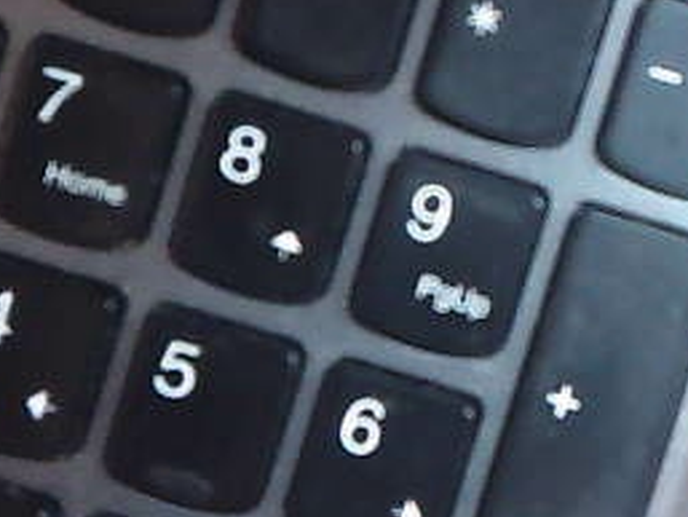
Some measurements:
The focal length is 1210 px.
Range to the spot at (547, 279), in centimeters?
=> About 10.2 centimeters
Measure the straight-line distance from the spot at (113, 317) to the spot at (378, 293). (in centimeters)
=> About 2.2 centimeters
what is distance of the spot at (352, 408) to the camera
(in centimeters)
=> About 10.4 centimeters
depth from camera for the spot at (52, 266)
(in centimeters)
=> About 10.4 centimeters
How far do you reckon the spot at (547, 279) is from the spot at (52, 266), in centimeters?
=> About 4.1 centimeters
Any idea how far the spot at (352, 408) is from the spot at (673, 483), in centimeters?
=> About 2.8 centimeters
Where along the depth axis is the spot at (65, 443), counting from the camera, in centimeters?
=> About 10.6 centimeters
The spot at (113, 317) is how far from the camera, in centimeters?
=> About 10.4 centimeters
